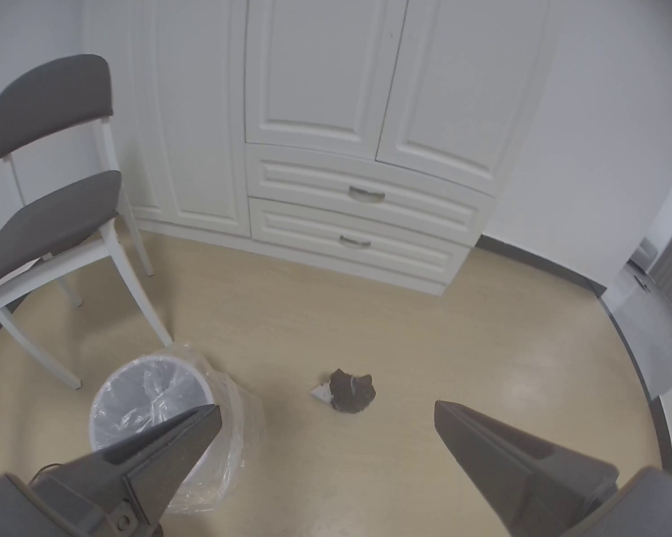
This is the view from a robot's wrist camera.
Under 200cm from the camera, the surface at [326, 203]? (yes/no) Yes.
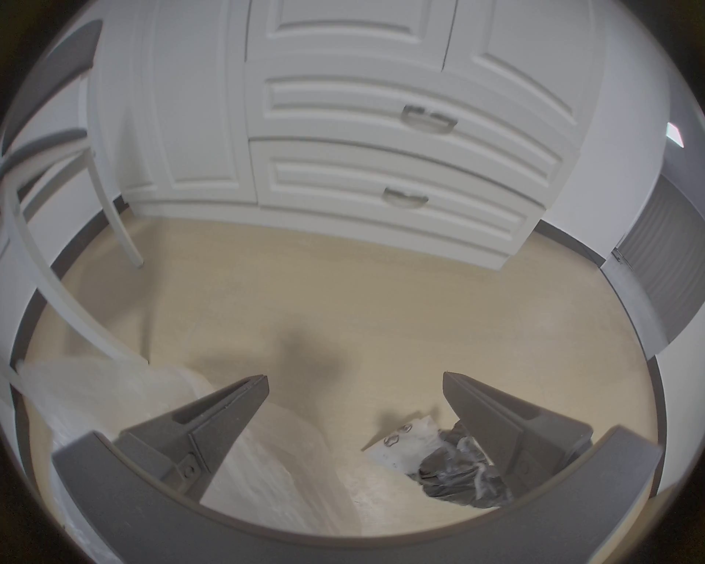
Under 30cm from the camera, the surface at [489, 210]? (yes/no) No.
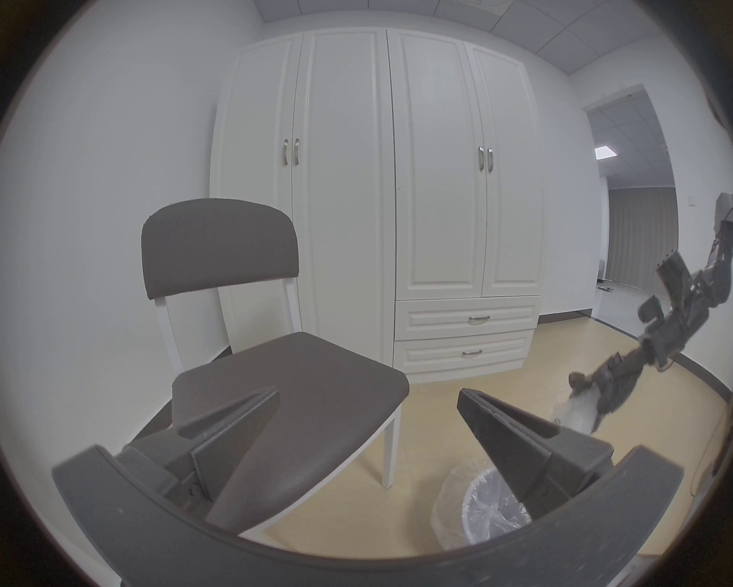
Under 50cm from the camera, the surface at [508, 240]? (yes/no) No.
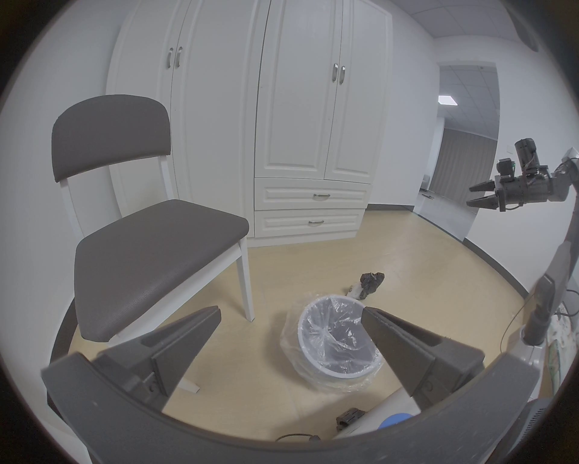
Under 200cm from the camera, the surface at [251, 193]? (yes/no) Yes.
